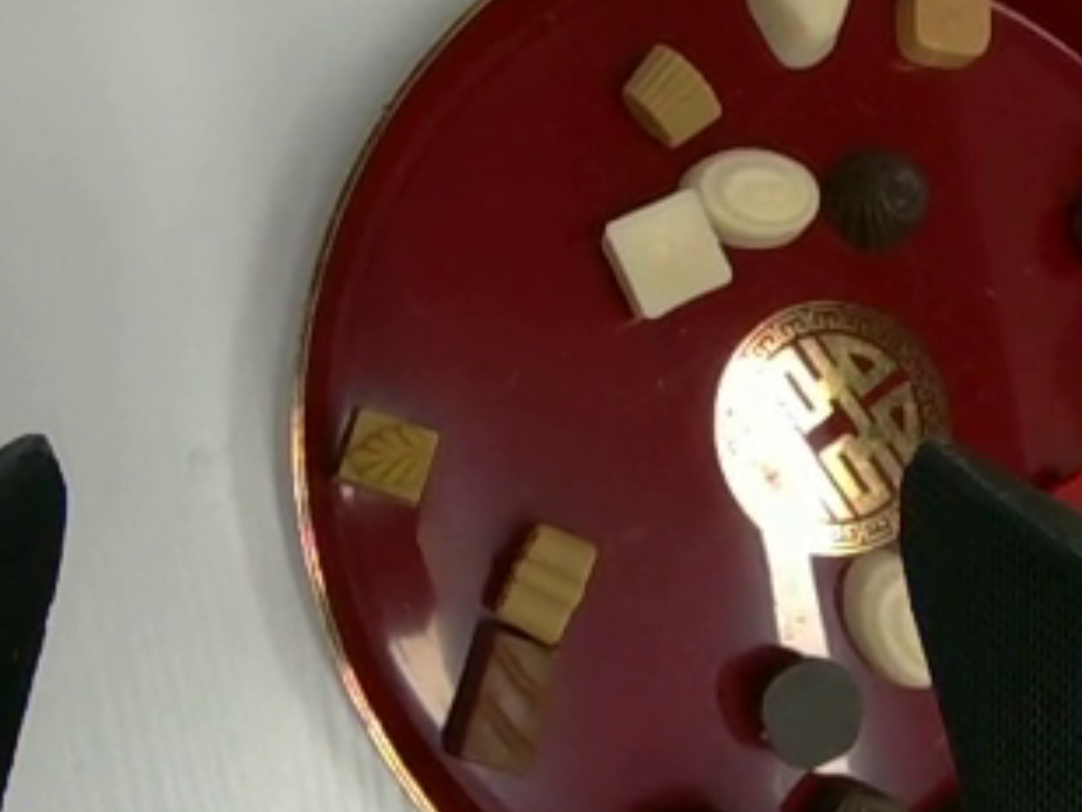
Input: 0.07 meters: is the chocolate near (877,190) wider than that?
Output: No.
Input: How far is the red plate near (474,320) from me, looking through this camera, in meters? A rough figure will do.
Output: 0.36 meters.
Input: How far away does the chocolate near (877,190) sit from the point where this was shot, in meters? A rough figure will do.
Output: 0.38 meters.
